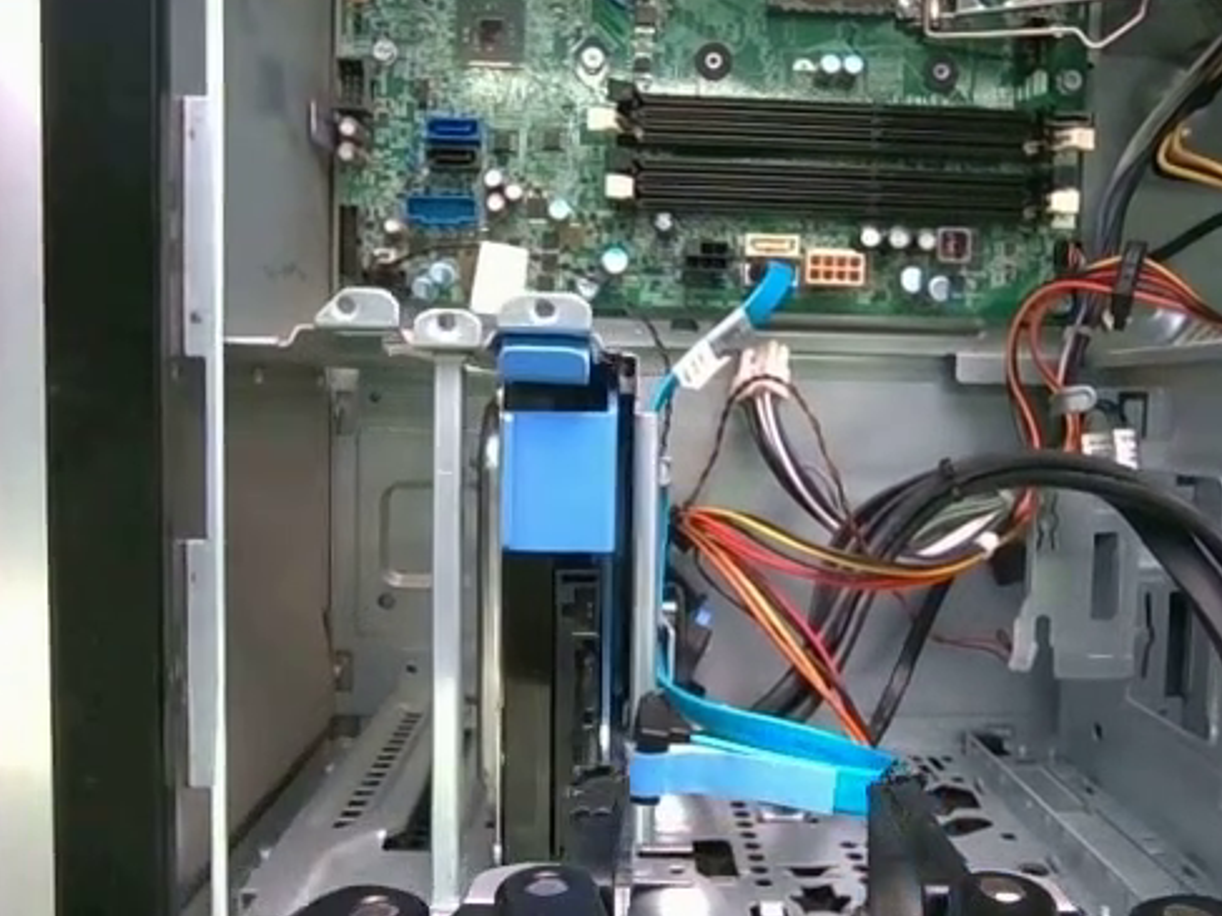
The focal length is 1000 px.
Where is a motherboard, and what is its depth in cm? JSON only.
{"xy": [638, 69], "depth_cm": 31.7}
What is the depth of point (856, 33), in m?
0.32
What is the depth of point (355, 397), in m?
0.33
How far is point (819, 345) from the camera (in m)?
0.34
